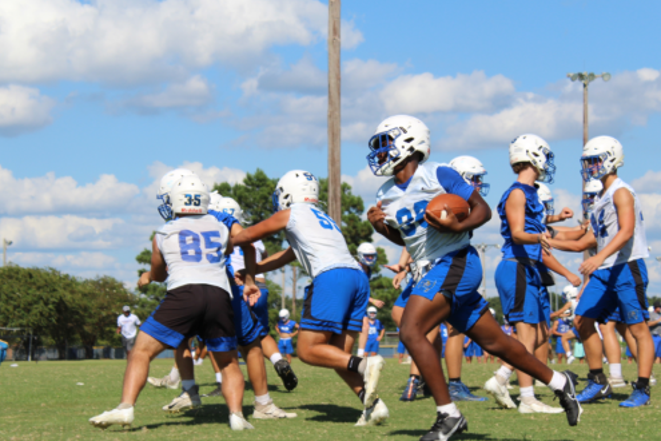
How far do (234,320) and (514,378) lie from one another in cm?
621

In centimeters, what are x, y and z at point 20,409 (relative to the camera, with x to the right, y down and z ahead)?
(-324, 198, 834)

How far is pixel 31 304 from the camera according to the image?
189 ft

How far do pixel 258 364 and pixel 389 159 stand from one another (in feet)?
8.80

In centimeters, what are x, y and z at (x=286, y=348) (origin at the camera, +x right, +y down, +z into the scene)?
(-143, 412, 2592)

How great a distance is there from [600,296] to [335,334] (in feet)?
9.70

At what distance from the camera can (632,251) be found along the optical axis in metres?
7.88

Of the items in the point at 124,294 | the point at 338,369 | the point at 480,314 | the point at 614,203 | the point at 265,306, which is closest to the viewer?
the point at 480,314

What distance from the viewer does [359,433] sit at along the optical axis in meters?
5.91

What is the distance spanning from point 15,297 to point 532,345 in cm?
5570

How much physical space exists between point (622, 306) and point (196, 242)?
424 cm

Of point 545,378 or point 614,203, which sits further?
point 614,203

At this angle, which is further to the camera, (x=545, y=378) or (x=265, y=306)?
(x=265, y=306)

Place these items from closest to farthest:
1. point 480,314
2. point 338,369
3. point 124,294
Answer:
1. point 480,314
2. point 338,369
3. point 124,294

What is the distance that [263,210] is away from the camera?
5924 cm

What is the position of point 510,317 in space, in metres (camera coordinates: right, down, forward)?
(1.69, 0.91, 7.57)

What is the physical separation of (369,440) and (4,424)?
11.0 feet

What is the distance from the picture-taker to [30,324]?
56859mm

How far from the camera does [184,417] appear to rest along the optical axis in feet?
23.9

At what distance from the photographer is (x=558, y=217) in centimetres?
920

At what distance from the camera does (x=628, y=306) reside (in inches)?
310

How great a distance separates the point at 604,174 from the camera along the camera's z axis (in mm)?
7964

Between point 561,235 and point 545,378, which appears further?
point 561,235
